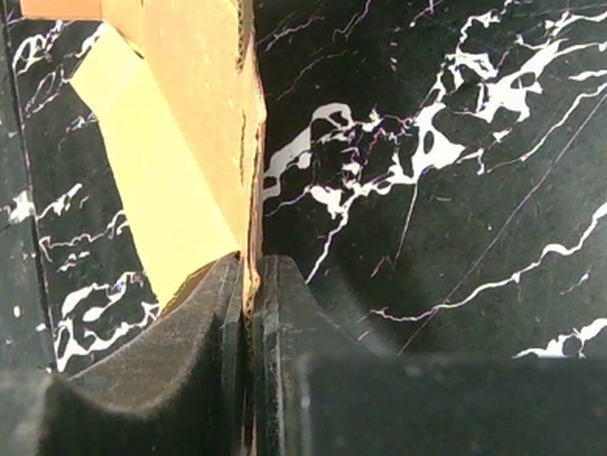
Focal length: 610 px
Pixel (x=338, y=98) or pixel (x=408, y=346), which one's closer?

Pixel (x=408, y=346)

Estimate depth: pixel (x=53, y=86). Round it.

0.40 meters

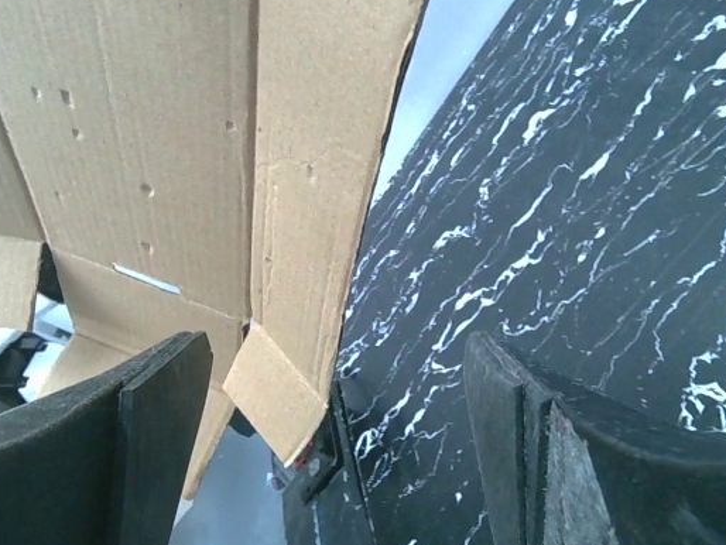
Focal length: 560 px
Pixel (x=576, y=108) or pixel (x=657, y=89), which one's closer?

Pixel (x=657, y=89)

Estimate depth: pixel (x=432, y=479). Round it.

0.43 meters

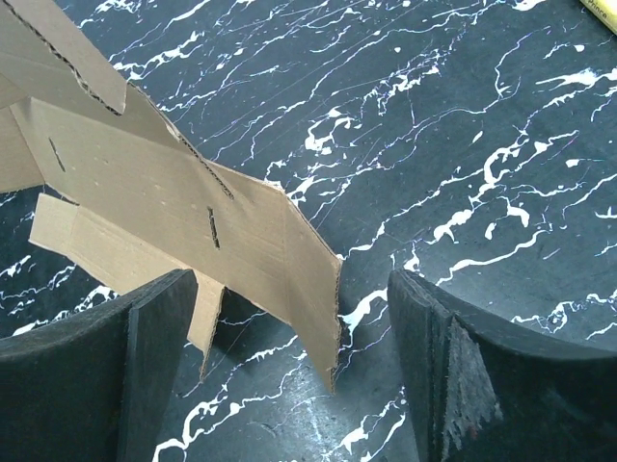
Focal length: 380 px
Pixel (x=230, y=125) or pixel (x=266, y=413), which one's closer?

Pixel (x=266, y=413)

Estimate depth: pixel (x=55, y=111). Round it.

0.26 meters

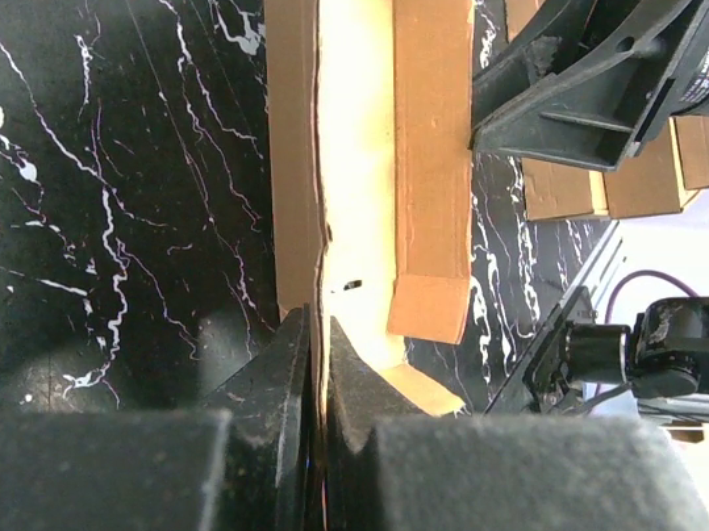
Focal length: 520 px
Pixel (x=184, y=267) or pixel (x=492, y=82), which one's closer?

Pixel (x=184, y=267)

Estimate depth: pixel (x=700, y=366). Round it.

0.47 meters

